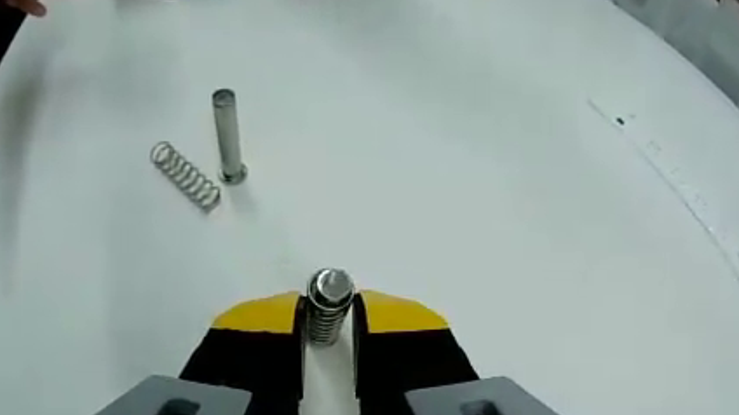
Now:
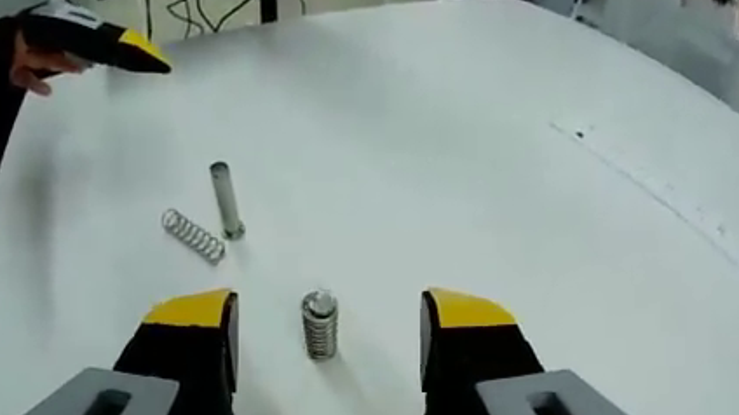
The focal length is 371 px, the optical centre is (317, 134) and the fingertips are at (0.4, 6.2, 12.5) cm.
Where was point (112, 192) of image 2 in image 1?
[105, 116]
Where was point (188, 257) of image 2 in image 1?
[177, 200]
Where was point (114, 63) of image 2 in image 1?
out of view
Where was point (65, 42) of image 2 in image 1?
out of view
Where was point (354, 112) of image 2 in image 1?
[386, 53]
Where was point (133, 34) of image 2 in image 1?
out of view
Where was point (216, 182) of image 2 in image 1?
[219, 114]
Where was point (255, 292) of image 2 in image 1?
[251, 250]
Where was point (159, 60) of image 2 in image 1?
out of view
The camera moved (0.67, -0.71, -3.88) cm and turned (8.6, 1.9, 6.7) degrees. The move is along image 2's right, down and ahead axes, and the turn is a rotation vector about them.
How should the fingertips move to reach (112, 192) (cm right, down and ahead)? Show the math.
Match in image 1: (105, 116)
Lens distortion: large, but it mostly cancels out here
With the camera's turn undone = (105, 116) rotated by (-8.6, -1.9, -6.7) degrees = (89, 198)
Parallax in x = 89 - 112 = -23 px
Pixels from centre = 89 - 317 = -228 px
Depth = (focal length * move right - pixels from centre * move ahead) / parallax = (371 * 0.67 - (-228) * (-3.88)) / (-23) = (248.57 - 884.64) / (-23) = -636.07 / (-23) = 27.7 cm
Right of the camera: about -17.4 cm
Down from the camera: about 5.0 cm
From the fingertips = (right, down, depth) - fingertips = (-17.4, 5.0, 27.7) - (0.4, 6.2, 12.5) = (-17.8, -1.2, 15.2) cm
If I closed now, would that point be between the fingertips? no
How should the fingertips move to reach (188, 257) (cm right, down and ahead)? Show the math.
Match in image 1: (177, 200)
Lens distortion: too large to triangulate
Estimated depth: about 22.4 cm
Right of the camera: about -8.5 cm
Down from the camera: about 8.1 cm
From the fingertips = (right, down, depth) - fingertips = (-8.5, 8.1, 22.4) - (0.4, 6.2, 12.5) = (-8.9, 1.9, 9.9) cm
If I closed now, would that point be between the fingertips? no
